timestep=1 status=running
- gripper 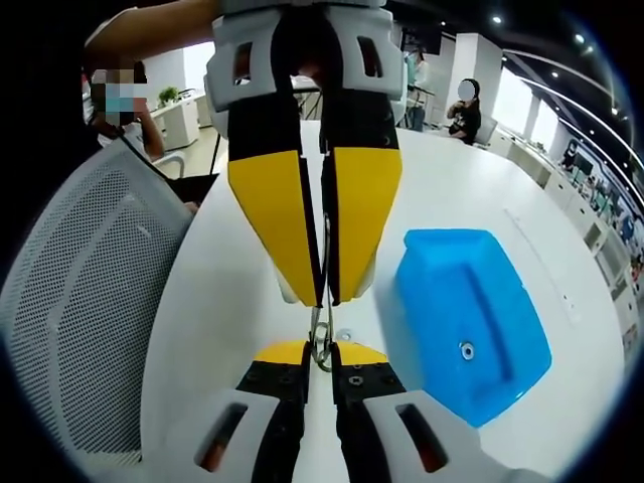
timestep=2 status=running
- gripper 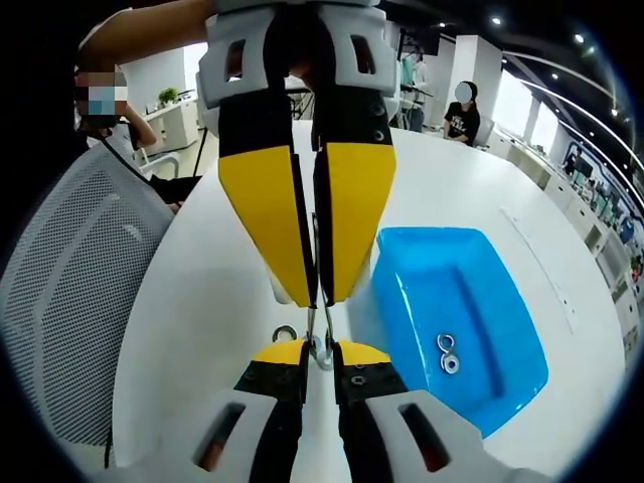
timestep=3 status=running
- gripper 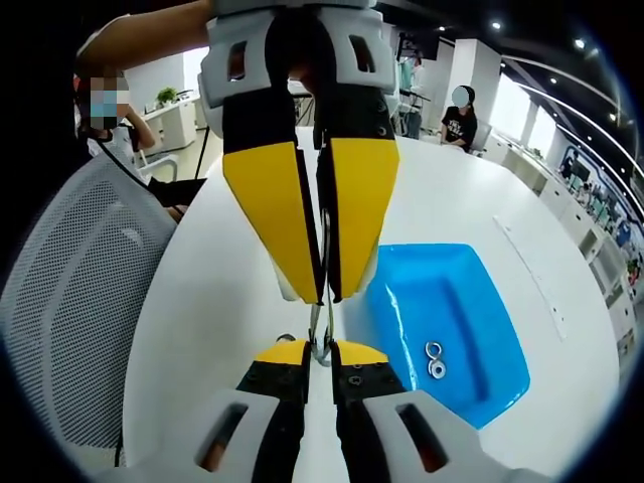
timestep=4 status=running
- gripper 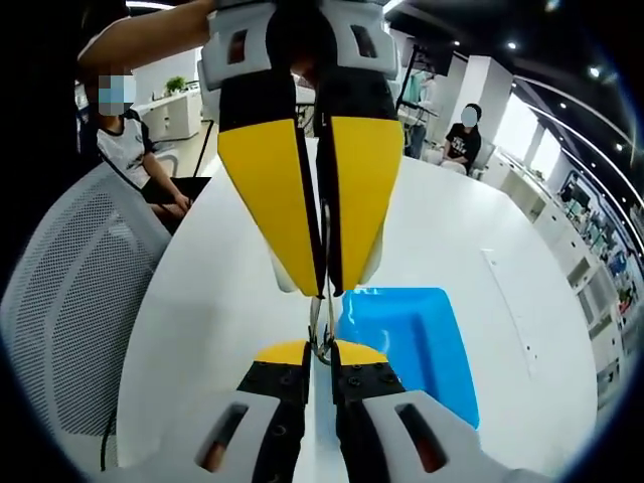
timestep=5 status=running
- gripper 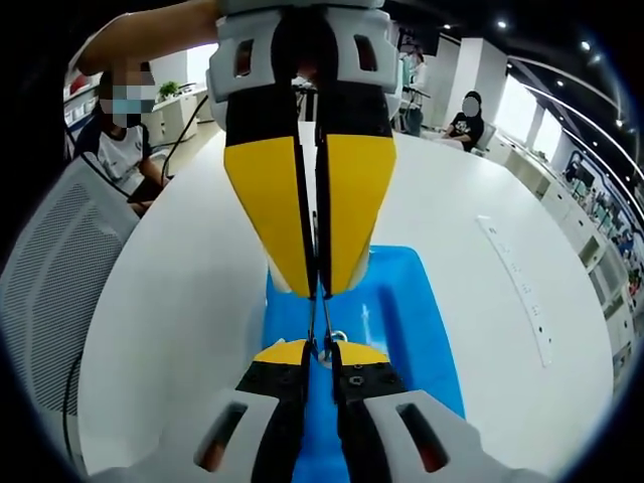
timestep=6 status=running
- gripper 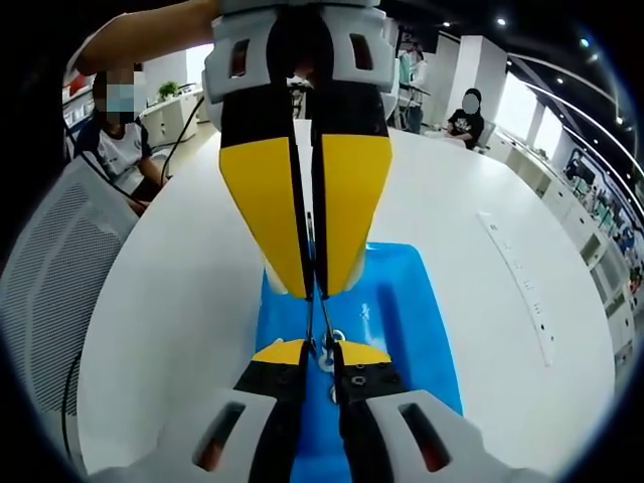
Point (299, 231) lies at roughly 6 cm from the camera.
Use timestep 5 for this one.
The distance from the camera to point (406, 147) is 52 cm.
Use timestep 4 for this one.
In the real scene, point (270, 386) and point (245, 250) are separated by 23 cm, point to point.
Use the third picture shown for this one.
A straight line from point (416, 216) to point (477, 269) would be 15 cm long.
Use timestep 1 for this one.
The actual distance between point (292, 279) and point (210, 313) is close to 15 cm.
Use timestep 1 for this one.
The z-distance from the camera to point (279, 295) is 19 cm.
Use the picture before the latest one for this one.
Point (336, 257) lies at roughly 6 cm from the camera.
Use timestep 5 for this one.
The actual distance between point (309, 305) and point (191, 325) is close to 11 cm.
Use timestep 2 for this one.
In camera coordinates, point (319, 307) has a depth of 17 cm.
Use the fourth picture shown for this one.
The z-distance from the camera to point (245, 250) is 27 cm.
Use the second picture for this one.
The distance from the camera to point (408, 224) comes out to 25 cm.
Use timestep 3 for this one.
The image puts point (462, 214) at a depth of 33 cm.
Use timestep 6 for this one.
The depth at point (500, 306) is 19 cm.
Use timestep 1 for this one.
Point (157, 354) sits 13 cm from the camera.
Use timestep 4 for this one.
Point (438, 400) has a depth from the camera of 16 cm.
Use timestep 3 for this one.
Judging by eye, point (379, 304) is 17 cm from the camera.
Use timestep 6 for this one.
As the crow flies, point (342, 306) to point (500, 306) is 20 cm.
